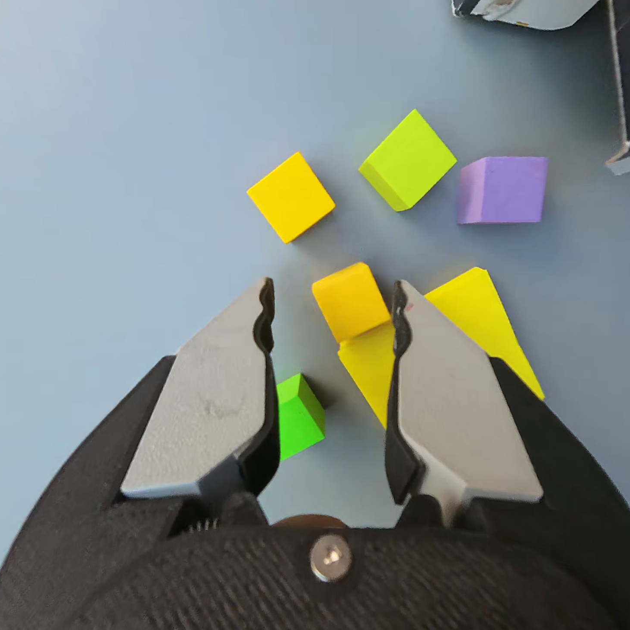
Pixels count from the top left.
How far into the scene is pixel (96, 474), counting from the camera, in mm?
67mm
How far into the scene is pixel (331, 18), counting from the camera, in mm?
143mm
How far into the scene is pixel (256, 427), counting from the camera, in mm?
74mm
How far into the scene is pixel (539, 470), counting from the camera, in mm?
63mm
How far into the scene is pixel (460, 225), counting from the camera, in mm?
162mm
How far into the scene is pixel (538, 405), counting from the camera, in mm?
75mm
